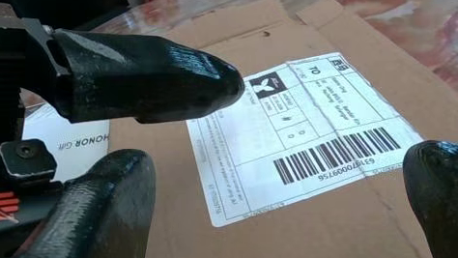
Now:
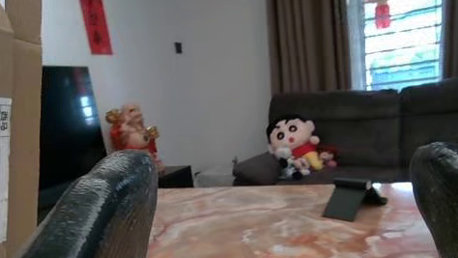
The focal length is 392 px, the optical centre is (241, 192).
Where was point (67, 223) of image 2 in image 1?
on the gripper
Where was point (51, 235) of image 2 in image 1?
on the gripper
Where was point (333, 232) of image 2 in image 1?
out of view
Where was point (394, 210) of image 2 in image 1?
out of view
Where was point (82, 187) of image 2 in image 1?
on the gripper
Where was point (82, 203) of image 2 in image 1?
on the gripper
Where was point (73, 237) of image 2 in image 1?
on the gripper
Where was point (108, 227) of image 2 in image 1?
on the gripper
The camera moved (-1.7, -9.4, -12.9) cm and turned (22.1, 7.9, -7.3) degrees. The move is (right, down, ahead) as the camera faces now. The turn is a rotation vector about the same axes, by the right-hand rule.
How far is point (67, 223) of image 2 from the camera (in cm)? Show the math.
Same point in image 1: it moves with the camera, so can't triangulate
Depth by eye ≈ 6.2 cm
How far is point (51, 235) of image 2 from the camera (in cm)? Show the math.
Same point in image 1: it moves with the camera, so can't triangulate
Depth by eye ≈ 6.1 cm
